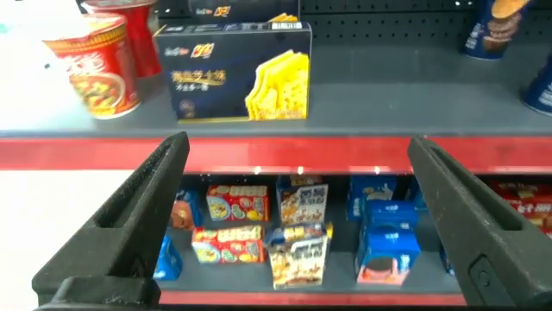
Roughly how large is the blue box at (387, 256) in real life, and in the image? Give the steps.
Actual size ≈ 10.8 cm
Edge pixels: (357, 254), (415, 258)
Apparent size = √((415 - 357)² + (258 - 254)²) = 58 px
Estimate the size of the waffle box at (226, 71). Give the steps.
Actual size ≈ 15.8 cm
Edge pixels: (164, 74), (309, 69)
Apparent size = √((309 - 164)² + (74 - 69)²) = 145 px
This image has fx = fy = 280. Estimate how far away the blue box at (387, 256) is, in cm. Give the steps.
Distance from the camera = focal length × actual size / apparent size = 280 × 10.8 / 58 = 52.1 cm
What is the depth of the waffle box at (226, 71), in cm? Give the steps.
Distance from the camera = focal length × actual size / apparent size = 280 × 15.8 / 145 = 30.5 cm
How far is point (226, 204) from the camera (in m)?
0.69
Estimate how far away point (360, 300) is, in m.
0.58
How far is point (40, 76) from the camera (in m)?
0.46
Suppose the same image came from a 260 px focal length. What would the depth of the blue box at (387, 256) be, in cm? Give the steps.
Distance from the camera = focal length × actual size / apparent size = 260 × 10.8 / 58 = 48.4 cm
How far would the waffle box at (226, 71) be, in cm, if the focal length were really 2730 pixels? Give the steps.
Distance from the camera = focal length × actual size / apparent size = 2730 × 15.8 / 145 = 297.5 cm
